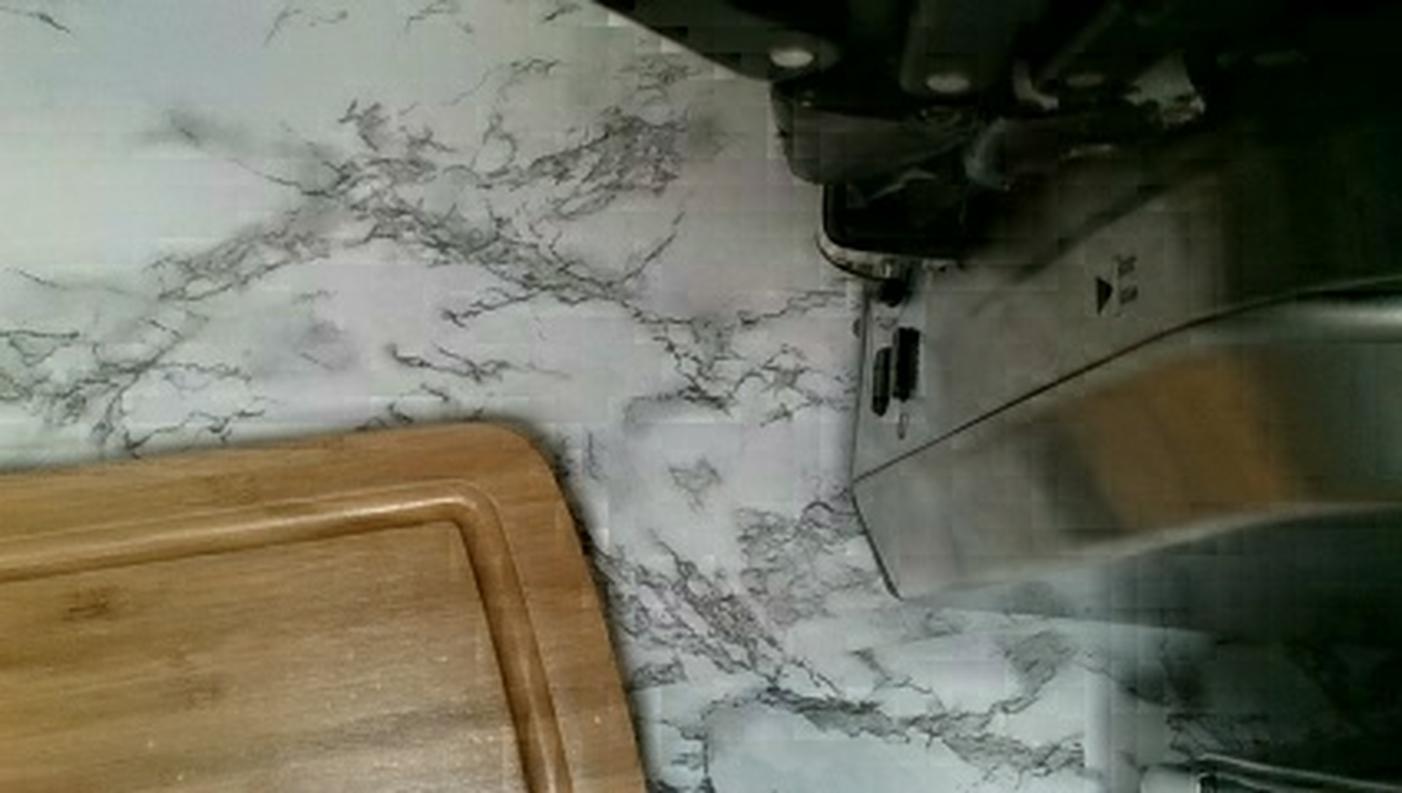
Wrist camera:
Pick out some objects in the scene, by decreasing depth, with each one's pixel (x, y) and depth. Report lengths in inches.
wooden cutting board: [418, 609], 9.3 in
silver metal appliance: [1165, 388], 5.2 in

